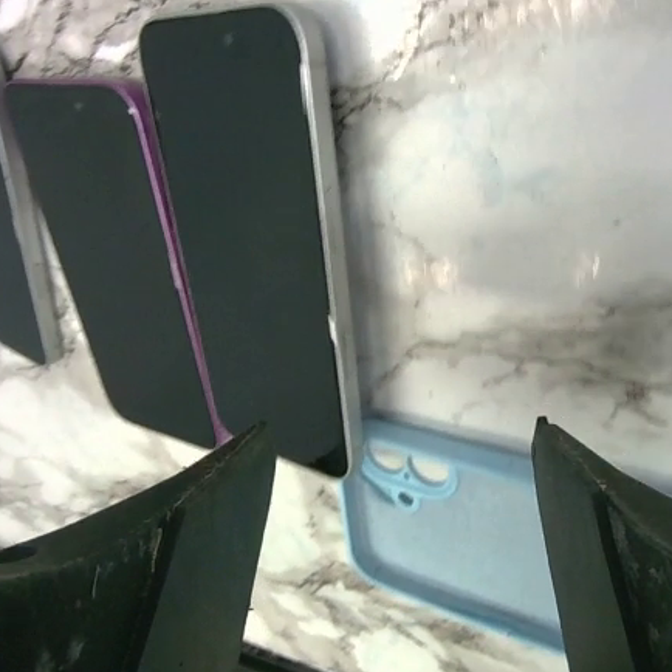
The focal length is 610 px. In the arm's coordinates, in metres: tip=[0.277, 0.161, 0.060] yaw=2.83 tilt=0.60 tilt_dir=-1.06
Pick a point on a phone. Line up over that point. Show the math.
Phone: at (236, 78)
Where the gripper would land: (480, 357)
Gap right in the picture ~ -0.071 m
Gap up in the picture ~ 0.079 m
Picture right, in the arm's axes = (cos(yaw), sin(yaw)) = (cos(2.83), sin(2.83)) = (-0.952, 0.307)
Picture up, in the arm's axes = (-sin(yaw), cos(yaw)) = (-0.307, -0.952)
Move = gap right * picture right + gap up * picture up = -0.071 * (-0.952, 0.307) + 0.079 * (-0.307, -0.952) = (0.043, -0.097) m
Target = tip + move = (0.277, 0.161) + (0.043, -0.097) = (0.320, 0.064) m
Distance to move = sqrt(0.043**2 + (-0.097)**2) = 0.106 m
Lined up already (within 0.02 m)? 0.106 >= 0.02, so no
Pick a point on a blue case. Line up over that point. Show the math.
Blue case: at (440, 510)
Where the gripper would land: (480, 357)
Gap right in the picture ~ -0.015 m
Gap up in the picture ~ -0.068 m
Picture right, in the arm's axes = (cos(yaw), sin(yaw)) = (cos(2.83), sin(2.83)) = (-0.952, 0.307)
Picture up, in the arm's axes = (-sin(yaw), cos(yaw)) = (-0.307, -0.952)
Move = gap right * picture right + gap up * picture up = -0.015 * (-0.952, 0.307) + (-0.068) * (-0.307, -0.952) = (0.035, 0.060) m
Target = tip + move = (0.277, 0.161) + (0.035, 0.060) = (0.312, 0.221) m
Distance to move = sqrt(0.035**2 + 0.060**2) = 0.069 m
Lined up already (within 0.02 m)? 0.069 >= 0.02, so no
